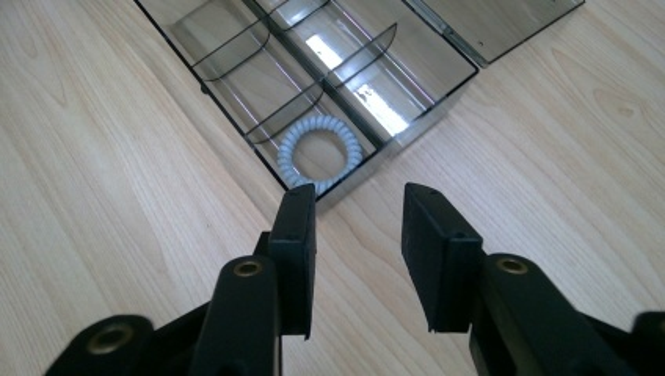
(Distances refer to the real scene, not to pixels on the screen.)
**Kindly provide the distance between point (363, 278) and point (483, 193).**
roughly 3.6 in

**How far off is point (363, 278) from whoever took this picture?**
roughly 8.1 in

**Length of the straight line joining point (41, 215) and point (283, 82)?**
roughly 7.0 in

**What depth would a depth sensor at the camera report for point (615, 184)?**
roughly 8.4 in

